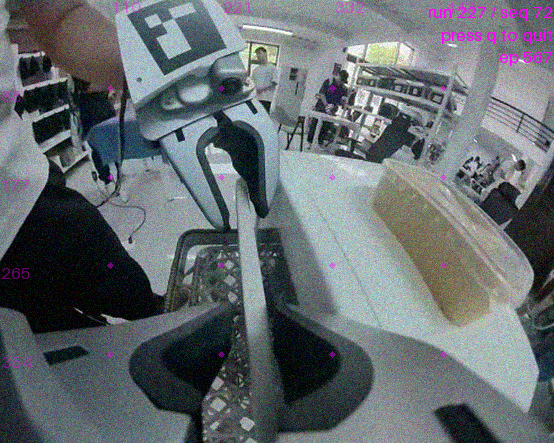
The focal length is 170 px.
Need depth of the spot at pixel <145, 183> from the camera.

Approximately 166.9 cm.

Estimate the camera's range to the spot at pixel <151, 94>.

Approximately 9.3 cm.

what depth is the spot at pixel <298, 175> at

Approximately 19.6 cm.

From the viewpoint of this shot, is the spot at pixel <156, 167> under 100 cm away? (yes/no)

No.

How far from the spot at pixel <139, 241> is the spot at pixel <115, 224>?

Approximately 38.5 cm.

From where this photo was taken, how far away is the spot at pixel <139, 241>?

Approximately 110.1 cm.

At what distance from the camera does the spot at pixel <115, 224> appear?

Approximately 115.6 cm.

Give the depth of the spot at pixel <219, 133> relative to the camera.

Approximately 16.3 cm.

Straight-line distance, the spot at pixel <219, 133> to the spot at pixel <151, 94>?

Approximately 7.8 cm.

